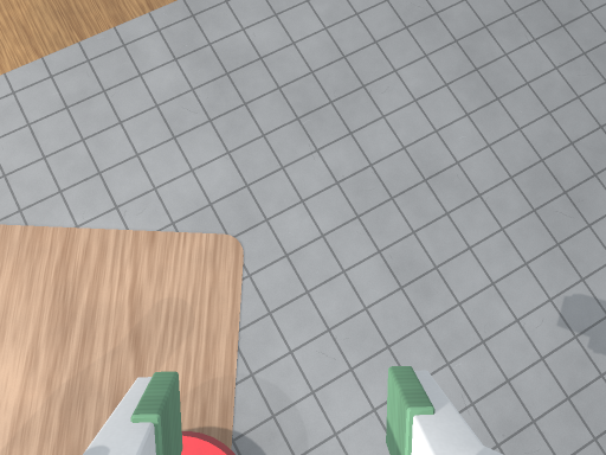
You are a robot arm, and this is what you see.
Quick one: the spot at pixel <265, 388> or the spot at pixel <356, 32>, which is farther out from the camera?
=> spot at pixel <356, 32>
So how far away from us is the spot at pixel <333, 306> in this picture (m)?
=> 0.387
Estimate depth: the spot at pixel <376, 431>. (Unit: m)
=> 0.365
